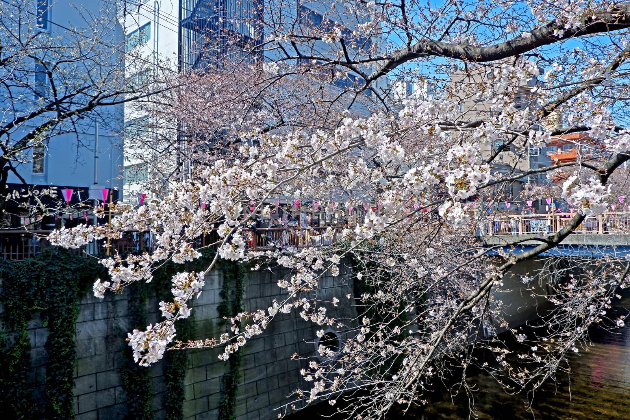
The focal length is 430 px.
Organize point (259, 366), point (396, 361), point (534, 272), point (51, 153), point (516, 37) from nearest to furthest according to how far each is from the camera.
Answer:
point (516, 37), point (259, 366), point (396, 361), point (51, 153), point (534, 272)

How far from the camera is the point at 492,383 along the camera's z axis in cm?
1204

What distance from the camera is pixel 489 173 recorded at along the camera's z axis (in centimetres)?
303

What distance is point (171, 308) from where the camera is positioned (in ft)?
10.1

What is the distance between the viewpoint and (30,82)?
9.73m

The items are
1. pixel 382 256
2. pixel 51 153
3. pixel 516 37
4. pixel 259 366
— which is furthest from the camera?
pixel 51 153

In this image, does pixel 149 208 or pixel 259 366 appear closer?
pixel 149 208

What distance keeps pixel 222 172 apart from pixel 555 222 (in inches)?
560

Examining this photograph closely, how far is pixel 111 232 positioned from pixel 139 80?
843cm

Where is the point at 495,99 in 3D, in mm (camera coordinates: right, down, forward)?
(1647, -1008, 3961)

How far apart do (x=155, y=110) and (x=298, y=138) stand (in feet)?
29.6

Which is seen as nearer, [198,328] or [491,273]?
[491,273]

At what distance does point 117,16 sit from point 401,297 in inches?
394

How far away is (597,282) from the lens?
5.29m

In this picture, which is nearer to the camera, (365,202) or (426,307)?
(365,202)

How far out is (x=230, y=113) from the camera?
10.8m

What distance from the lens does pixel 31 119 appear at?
42.3 ft

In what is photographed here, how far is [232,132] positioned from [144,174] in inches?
199

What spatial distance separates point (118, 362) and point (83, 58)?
5.81 meters

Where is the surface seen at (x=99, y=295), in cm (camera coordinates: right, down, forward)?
(-198, 78, 396)

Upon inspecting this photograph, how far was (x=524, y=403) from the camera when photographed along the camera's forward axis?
34.5 feet

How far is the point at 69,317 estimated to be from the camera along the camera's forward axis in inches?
281

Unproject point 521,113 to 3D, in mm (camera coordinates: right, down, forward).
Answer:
(1802, -837, 3771)
